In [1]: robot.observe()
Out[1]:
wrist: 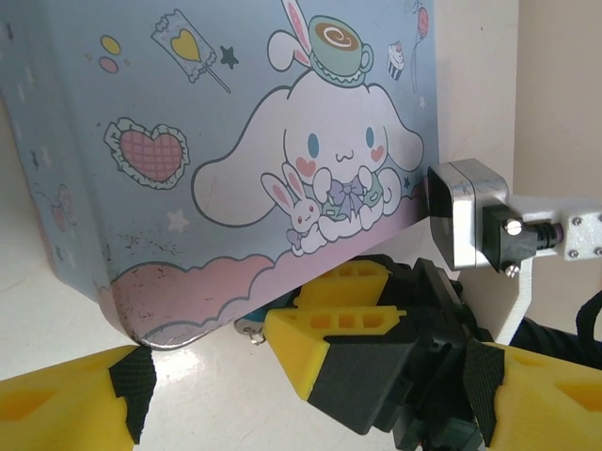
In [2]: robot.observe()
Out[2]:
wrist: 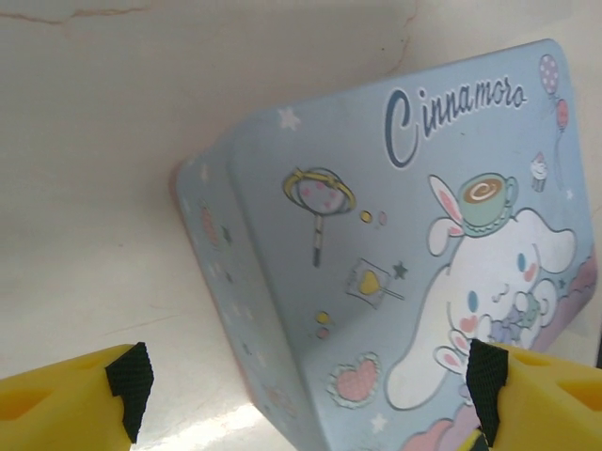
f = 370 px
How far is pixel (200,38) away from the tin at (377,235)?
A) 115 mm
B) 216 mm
A
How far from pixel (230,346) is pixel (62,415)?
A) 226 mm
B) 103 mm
B
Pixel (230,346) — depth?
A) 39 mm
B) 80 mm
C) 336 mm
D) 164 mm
D
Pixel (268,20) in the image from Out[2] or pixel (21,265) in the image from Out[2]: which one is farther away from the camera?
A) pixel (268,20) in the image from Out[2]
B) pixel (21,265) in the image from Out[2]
A
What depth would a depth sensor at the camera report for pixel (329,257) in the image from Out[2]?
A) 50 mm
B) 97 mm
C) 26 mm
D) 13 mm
B
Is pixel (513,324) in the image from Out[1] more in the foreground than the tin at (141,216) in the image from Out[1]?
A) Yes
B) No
B
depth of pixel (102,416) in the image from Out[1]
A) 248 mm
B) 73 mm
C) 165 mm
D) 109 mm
B
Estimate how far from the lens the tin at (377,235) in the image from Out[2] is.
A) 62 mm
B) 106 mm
B
